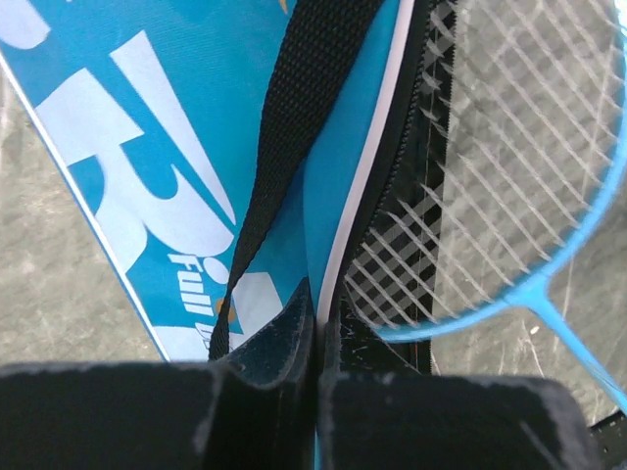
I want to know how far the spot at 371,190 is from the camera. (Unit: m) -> 0.102 meters
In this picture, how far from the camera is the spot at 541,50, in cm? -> 25.4 centimeters
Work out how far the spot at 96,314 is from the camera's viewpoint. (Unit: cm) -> 25.5 centimeters
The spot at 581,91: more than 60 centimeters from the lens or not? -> no
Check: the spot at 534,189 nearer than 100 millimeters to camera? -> no
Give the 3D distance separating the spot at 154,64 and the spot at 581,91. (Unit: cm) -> 26.2 centimeters
